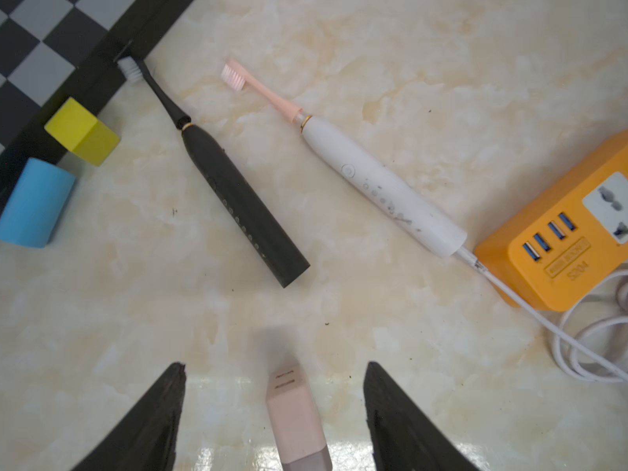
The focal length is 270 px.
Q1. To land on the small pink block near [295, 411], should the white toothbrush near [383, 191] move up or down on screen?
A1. down

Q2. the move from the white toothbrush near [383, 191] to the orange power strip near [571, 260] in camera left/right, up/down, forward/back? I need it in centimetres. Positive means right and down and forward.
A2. (10.9, 4.3, -2.1)

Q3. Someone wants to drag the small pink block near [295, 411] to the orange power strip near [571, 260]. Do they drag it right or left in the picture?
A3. right

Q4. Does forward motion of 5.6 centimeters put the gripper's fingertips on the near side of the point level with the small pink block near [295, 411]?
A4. Nope.

